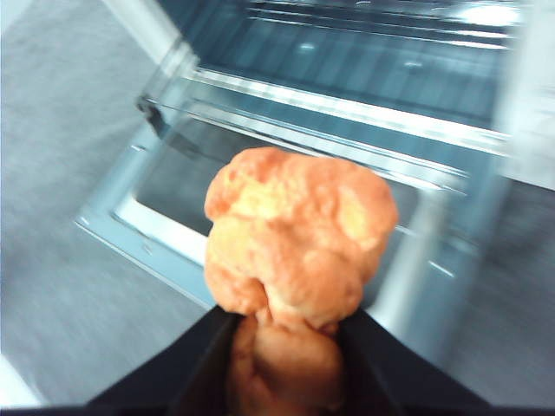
I want to know how far the surface at column 196, row 252 is from the surface at column 94, row 133.
a. 42.4 cm
b. 23.0 cm
b
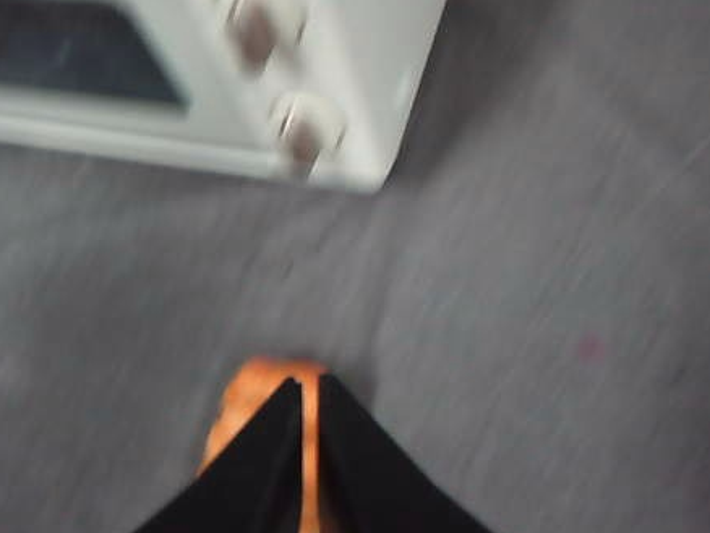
I want to know how far the surface at column 282, row 425 is from the surface at column 600, row 256.
a. 30.6 cm
b. 63.5 cm
c. 131.7 cm
d. 14.7 cm
a
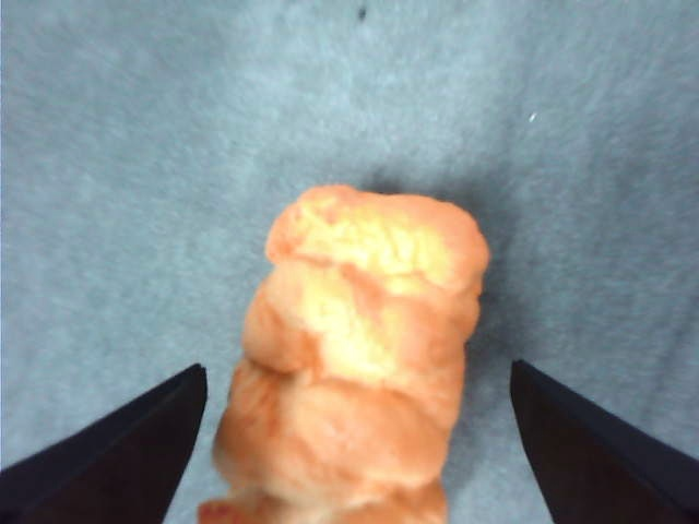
I want to know how far the surface at column 50, row 465 is from the surface at column 177, row 235.
a. 9.1 cm
b. 14.4 cm
a
